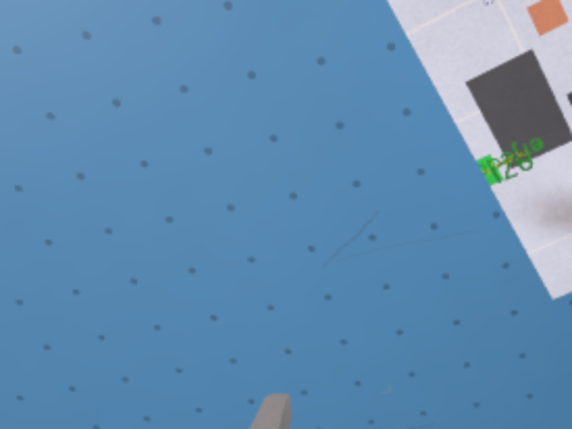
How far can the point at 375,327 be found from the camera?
0.649ft

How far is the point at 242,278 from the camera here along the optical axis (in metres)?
0.195

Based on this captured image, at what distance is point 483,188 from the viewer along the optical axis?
0.170 m

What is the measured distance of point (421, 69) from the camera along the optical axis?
156 millimetres
